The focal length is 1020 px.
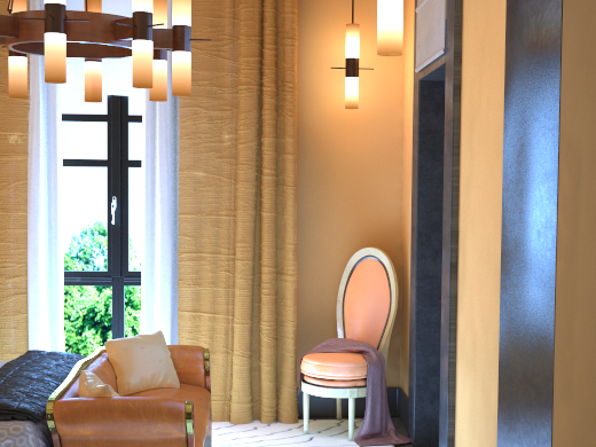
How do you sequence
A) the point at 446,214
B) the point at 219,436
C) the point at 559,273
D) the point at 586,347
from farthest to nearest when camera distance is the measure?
1. the point at 219,436
2. the point at 446,214
3. the point at 559,273
4. the point at 586,347

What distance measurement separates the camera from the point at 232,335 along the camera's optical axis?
658 centimetres

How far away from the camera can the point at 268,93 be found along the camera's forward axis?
6454mm

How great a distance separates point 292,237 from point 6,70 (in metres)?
2.06

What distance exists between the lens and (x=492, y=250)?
415cm

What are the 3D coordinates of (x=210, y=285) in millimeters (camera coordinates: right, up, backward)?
(-560, -402, -6562)

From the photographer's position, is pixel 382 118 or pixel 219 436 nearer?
pixel 219 436

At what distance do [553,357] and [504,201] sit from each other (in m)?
0.66

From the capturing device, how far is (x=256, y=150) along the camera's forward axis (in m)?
6.47

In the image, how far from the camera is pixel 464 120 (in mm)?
4744

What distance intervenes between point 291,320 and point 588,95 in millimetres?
4424

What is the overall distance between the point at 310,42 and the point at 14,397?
3.19 metres

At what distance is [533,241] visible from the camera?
2.69m

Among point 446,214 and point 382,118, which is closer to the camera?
point 446,214

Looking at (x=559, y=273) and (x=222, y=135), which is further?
(x=222, y=135)

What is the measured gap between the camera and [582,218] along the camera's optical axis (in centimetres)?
228

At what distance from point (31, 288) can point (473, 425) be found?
323 cm

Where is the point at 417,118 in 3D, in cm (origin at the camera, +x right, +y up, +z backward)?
(70, 61, -592)

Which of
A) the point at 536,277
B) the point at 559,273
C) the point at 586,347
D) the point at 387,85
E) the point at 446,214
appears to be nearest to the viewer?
the point at 586,347

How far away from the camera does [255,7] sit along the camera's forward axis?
6432mm

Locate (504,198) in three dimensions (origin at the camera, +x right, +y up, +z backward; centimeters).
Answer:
(62, 7, -302)

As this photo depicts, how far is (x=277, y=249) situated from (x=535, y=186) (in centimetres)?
398

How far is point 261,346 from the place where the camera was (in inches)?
257
